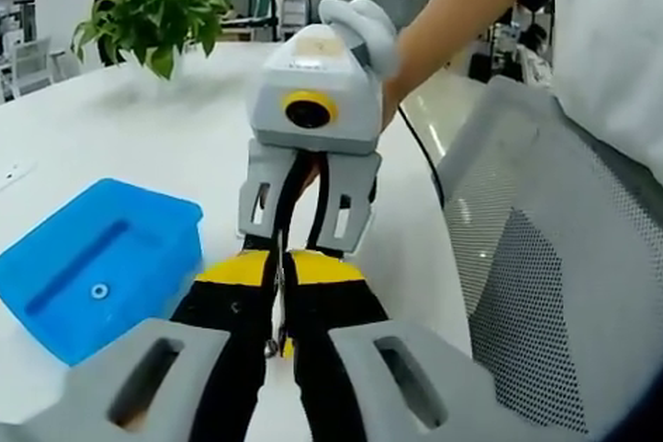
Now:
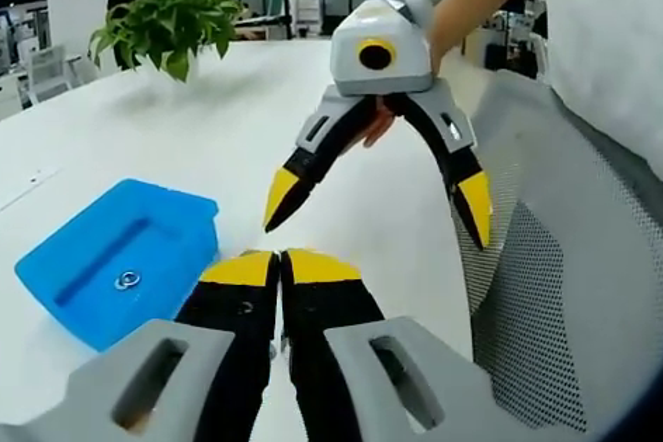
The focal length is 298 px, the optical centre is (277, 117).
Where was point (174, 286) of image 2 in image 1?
[155, 294]
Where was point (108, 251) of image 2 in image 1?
[84, 256]
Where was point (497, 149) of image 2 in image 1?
[493, 158]
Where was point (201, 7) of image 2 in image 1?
[189, 3]
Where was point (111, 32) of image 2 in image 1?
[96, 25]
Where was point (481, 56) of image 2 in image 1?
[466, 66]
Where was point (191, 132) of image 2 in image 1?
[174, 131]
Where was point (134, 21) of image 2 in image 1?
[119, 15]
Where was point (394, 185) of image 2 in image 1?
[385, 193]
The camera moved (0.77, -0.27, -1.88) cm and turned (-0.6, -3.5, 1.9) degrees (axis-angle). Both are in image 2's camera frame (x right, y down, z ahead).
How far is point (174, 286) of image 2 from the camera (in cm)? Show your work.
Match in image 1: (155, 294)
Lens distortion: too large to triangulate
Depth by eye ≈ 19.2 cm
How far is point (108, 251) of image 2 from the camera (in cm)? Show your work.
Match in image 1: (84, 256)
Lens distortion: too large to triangulate
Depth by eye ≈ 23.9 cm
